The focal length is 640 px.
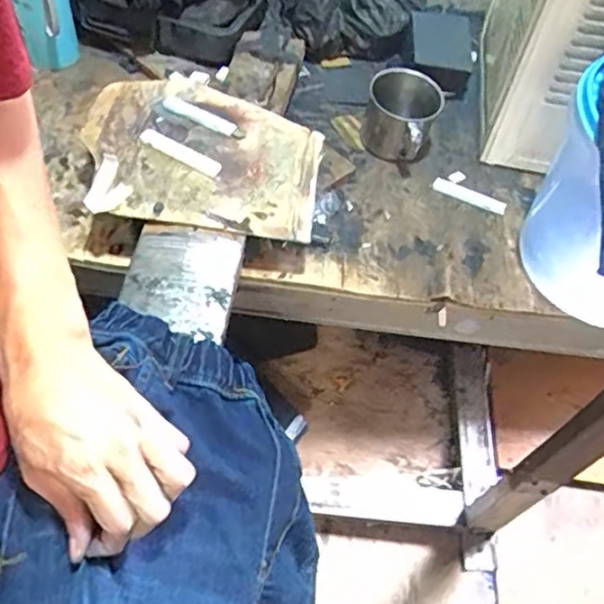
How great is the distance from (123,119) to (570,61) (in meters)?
0.457

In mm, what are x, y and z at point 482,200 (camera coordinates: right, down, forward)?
(203, -115, 712)

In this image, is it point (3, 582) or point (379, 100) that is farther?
point (379, 100)

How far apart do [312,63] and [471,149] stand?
0.773 ft

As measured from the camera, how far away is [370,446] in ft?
4.657

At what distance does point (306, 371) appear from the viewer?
1485 millimetres

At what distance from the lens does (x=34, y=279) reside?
0.416 m

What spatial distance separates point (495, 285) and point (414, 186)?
0.491 feet

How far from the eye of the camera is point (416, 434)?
1431 millimetres

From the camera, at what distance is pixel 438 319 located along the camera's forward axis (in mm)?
675

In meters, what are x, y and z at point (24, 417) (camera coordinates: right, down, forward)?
(-0.171, 0.071, 0.396)

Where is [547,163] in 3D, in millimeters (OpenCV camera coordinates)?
(285, -161, 731)

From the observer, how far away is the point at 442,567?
1315 mm

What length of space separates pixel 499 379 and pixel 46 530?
1180 mm

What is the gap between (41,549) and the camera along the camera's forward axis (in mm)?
420

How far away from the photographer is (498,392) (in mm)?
1438

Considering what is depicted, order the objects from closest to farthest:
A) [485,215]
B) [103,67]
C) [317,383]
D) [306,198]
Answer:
[306,198]
[485,215]
[103,67]
[317,383]

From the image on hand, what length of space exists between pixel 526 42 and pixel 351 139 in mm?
218

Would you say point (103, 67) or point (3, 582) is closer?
point (3, 582)

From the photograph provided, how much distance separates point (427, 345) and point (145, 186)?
98.7 centimetres

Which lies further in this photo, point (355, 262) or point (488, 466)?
point (488, 466)

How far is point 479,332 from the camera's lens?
2.271 ft

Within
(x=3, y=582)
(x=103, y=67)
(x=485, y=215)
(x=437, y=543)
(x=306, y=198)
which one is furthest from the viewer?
(x=437, y=543)
